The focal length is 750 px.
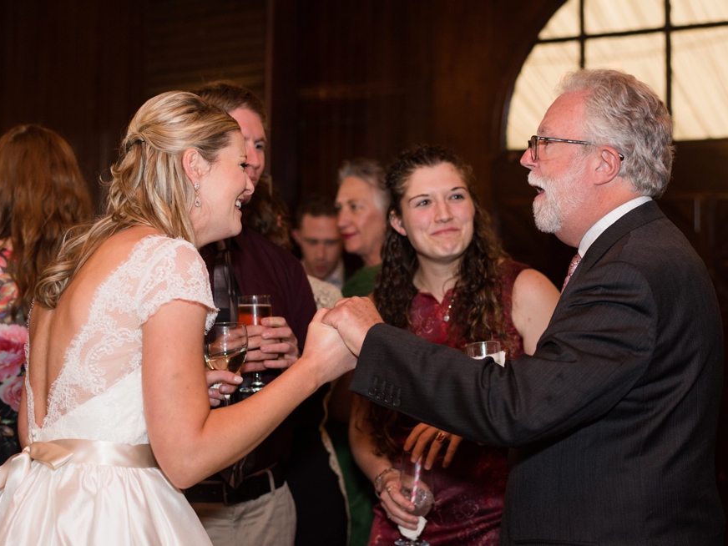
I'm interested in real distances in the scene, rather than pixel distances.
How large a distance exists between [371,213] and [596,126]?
2312 millimetres

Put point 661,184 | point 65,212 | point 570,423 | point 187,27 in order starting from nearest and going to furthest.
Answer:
point 570,423 < point 661,184 < point 65,212 < point 187,27

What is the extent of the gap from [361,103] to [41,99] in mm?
2371

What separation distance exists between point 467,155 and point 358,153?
0.89 metres

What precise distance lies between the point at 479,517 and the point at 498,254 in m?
0.86

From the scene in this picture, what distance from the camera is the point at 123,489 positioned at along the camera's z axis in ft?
5.07

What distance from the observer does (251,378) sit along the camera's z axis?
7.10 ft

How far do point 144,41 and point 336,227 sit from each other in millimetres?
2028

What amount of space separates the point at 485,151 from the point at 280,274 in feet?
10.5

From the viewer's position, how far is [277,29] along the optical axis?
16.4ft

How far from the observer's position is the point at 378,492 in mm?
2222

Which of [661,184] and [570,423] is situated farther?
[661,184]

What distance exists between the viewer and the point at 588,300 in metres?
1.51

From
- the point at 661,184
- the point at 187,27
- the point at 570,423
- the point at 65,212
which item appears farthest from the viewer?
the point at 187,27

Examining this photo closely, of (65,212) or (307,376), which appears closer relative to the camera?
(307,376)

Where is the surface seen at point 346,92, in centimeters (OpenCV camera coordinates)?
(-13, -141, 582)

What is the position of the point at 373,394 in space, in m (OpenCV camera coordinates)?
(0.02, 0.27, 1.63)

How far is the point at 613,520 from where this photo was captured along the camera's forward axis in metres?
1.50

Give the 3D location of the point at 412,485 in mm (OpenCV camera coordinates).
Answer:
(129, 569, 1995)

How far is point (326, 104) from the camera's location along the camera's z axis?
590 cm

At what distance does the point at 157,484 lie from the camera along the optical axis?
1.59 m

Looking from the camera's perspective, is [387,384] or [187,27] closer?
[387,384]

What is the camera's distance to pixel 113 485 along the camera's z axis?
5.05 ft
